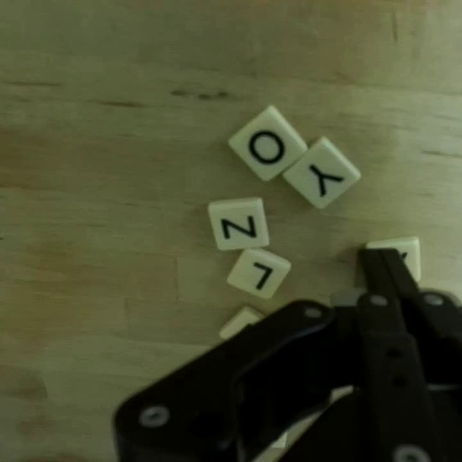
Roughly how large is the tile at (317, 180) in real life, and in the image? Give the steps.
Actual span ≈ 1.9 cm
Opposite edges: (303, 195), (343, 155)
Apparent span = √((343 − 303)² + (195 − 155)²) = 57 px
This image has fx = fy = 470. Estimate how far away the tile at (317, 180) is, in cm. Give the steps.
Depth = focal length × actual span / apparent span = 470 × 1.9 / 57 = 15.7 cm
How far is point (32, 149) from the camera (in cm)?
15.5
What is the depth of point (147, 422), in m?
0.08
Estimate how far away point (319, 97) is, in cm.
14.4
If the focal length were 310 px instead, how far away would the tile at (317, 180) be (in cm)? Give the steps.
Depth = focal length × actual span / apparent span = 310 × 1.9 / 57 = 10.3 cm
